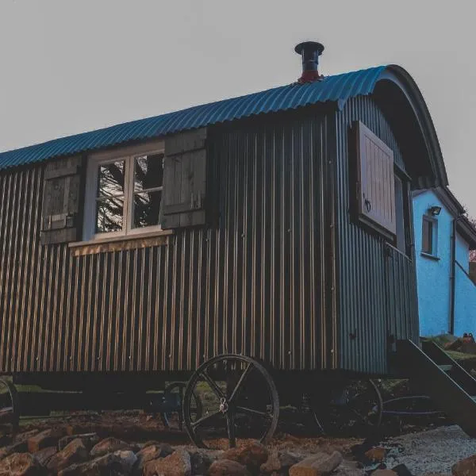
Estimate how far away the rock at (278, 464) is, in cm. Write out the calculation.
Opposite edges: (261, 475), (300, 458)
Real size ≈ 34.7 cm
Size in the image = √((300 − 261)² + (475 − 458)²) = 43 px
Focal length ≈ 700 px
Depth = focal length × real size ÷ size in the image = 700 × 34.7 ÷ 43 = 564.9 cm
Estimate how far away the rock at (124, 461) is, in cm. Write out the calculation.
Opposite edges: (125, 450), (125, 475)
Real size ≈ 21.6 cm
Size in the image = 475 − 450 = 25 px
Depth = focal length × real size ÷ size in the image = 700 × 21.6 ÷ 25 = 604.8 cm
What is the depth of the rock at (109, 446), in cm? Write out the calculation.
Opposite edges: (89, 453), (127, 443)
Real size ≈ 35.4 cm
Size in the image = √((127 − 89)² + (453 − 443)²) = 39 px
Depth = focal length × real size ÷ size in the image = 700 × 35.4 ÷ 39 = 635.4 cm
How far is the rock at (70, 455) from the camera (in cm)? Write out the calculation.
Opposite edges: (49, 470), (85, 445)
Real size ≈ 38.3 cm
Size in the image = √((85 − 49)² + (470 − 445)²) = 44 px
Depth = focal length × real size ÷ size in the image = 700 × 38.3 ÷ 44 = 609.3 cm
